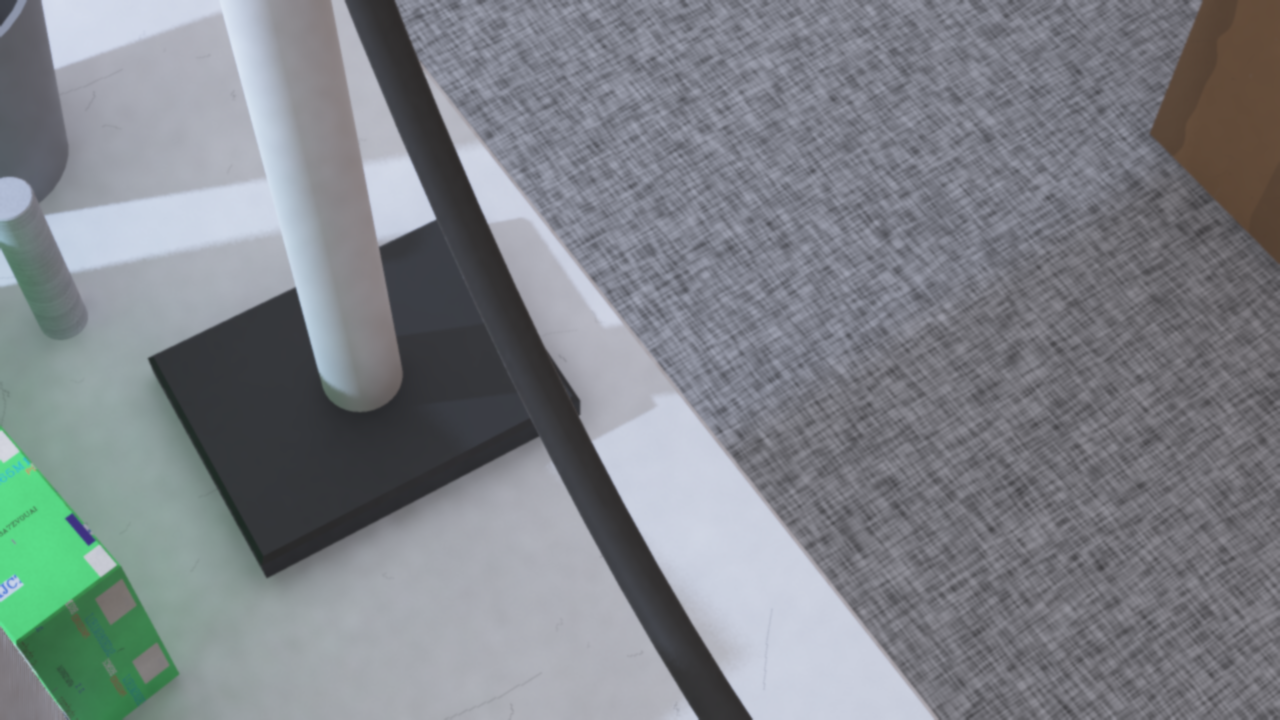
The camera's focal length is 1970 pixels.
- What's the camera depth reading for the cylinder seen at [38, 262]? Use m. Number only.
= 0.677
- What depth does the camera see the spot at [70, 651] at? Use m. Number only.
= 0.593
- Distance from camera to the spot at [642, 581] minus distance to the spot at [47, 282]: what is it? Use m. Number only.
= -0.242
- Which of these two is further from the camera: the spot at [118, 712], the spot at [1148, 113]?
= spot at [1148, 113]
